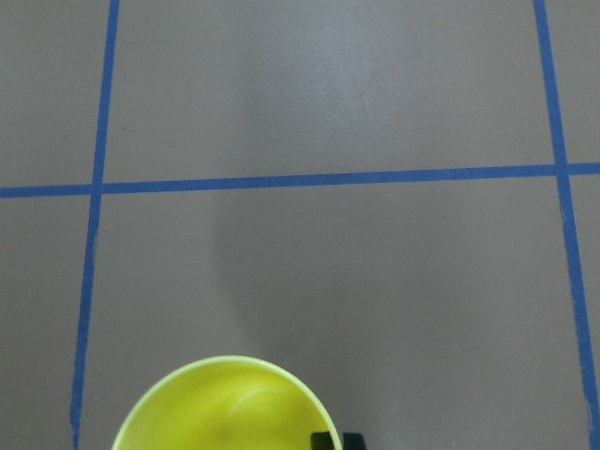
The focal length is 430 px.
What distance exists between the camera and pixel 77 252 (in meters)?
0.381

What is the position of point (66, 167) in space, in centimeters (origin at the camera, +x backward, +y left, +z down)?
(-39.8, 21.6, -5.2)

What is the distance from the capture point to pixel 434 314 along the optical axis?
347 mm

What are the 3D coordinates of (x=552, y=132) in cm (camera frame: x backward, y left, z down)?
(-36.7, -21.5, -7.7)

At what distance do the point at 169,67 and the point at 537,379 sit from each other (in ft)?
1.360

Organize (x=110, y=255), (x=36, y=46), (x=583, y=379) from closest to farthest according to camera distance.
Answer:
1. (x=583, y=379)
2. (x=110, y=255)
3. (x=36, y=46)

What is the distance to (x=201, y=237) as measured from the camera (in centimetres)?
37.4

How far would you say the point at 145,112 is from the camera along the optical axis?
40.2 centimetres

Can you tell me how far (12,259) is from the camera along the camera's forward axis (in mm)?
385

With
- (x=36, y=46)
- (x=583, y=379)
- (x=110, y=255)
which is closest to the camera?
(x=583, y=379)

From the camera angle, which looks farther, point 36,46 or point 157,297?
point 36,46

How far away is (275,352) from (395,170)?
183 millimetres

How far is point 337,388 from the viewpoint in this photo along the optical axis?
1.120 ft

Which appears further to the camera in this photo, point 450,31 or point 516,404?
point 450,31

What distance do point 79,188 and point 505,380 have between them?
395mm

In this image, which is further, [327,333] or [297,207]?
[297,207]

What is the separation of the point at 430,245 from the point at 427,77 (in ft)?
0.496

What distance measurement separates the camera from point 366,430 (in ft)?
1.094

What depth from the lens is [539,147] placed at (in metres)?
0.365

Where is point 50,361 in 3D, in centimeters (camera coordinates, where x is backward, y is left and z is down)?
(-36.4, 21.1, 11.7)

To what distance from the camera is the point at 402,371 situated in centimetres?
34.0

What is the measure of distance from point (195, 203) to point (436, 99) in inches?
9.10

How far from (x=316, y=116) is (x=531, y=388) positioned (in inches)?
11.06
